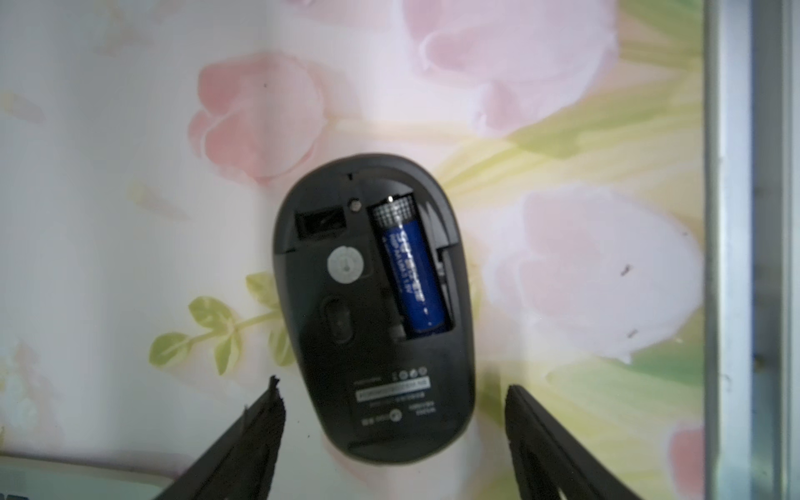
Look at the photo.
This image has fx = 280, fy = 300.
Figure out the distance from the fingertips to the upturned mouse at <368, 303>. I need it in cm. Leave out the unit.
3.7
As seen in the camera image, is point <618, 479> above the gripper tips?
no
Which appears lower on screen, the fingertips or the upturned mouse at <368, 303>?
the fingertips
